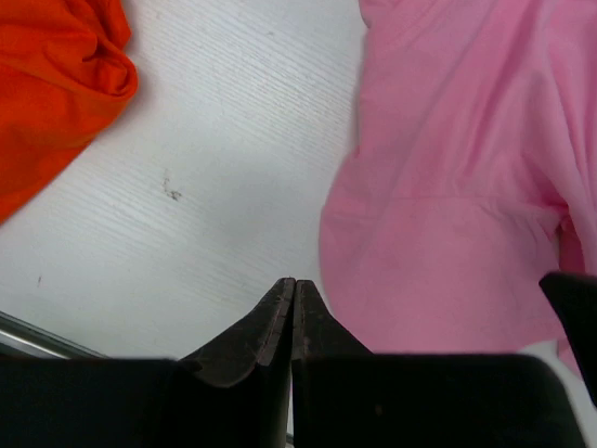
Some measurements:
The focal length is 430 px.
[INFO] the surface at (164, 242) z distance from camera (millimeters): 296
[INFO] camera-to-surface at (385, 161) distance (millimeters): 309
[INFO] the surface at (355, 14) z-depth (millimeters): 286
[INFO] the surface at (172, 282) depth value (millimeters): 302
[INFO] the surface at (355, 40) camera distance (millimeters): 289
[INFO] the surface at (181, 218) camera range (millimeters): 295
